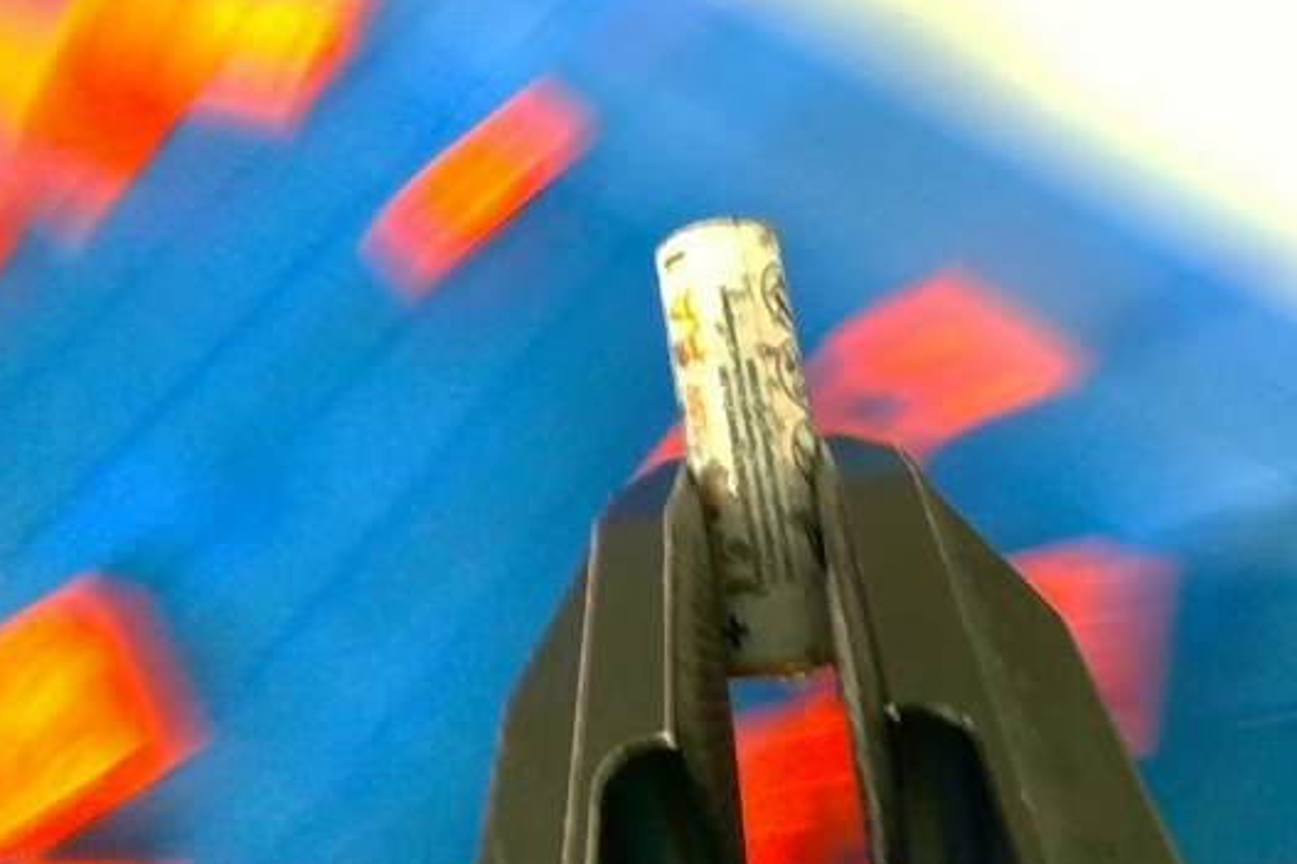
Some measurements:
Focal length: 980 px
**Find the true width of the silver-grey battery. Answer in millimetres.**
13 mm.

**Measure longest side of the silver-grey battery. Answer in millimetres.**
47 mm.

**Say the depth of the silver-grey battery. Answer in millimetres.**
97 mm.

